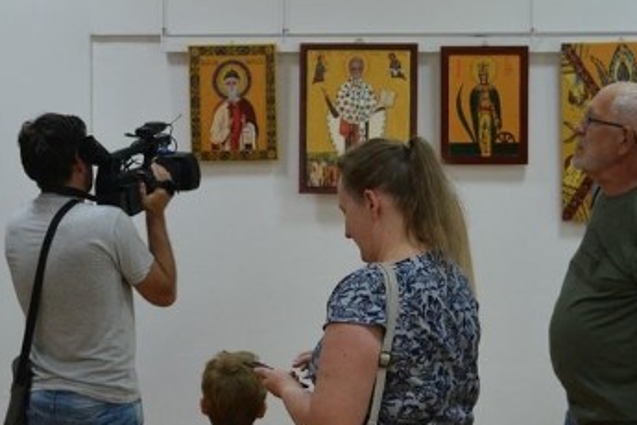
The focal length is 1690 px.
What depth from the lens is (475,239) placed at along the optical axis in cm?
579

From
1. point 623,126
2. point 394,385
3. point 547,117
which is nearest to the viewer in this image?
point 394,385

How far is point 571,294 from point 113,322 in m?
1.36

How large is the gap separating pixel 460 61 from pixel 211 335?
128 cm

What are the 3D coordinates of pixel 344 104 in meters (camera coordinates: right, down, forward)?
(0.09, -0.37, 5.80)

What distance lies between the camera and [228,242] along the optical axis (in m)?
5.87

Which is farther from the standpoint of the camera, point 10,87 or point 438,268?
point 10,87

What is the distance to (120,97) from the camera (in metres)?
5.90

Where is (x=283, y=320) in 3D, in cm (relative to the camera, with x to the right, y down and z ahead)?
(-12, 37, 586)

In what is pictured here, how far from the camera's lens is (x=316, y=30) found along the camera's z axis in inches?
230

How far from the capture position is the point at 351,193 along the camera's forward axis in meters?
3.30

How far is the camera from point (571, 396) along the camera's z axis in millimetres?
4330

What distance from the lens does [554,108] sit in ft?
18.9

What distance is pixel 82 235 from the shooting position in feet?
15.9

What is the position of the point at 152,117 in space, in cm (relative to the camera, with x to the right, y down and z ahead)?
(-58, -33, 589)

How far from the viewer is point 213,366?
391 cm

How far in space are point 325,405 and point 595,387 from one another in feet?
4.35

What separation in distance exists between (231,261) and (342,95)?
69 cm

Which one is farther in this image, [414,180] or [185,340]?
[185,340]

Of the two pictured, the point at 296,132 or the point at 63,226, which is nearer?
the point at 63,226

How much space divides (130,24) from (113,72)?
0.58 ft

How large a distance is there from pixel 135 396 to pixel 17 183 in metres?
1.29

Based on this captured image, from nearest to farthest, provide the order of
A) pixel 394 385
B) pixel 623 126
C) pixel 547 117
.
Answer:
pixel 394 385, pixel 623 126, pixel 547 117
